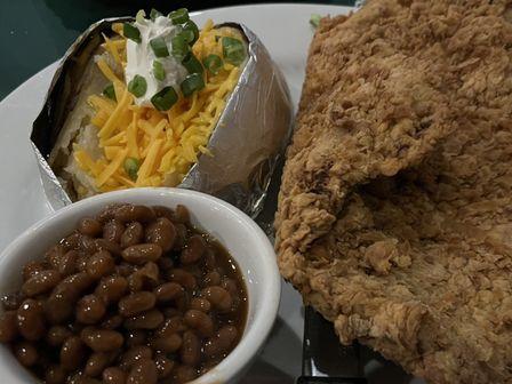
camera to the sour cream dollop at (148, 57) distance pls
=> around 33.8 cm
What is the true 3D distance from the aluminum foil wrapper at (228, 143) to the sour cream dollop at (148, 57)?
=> around 4.6 cm
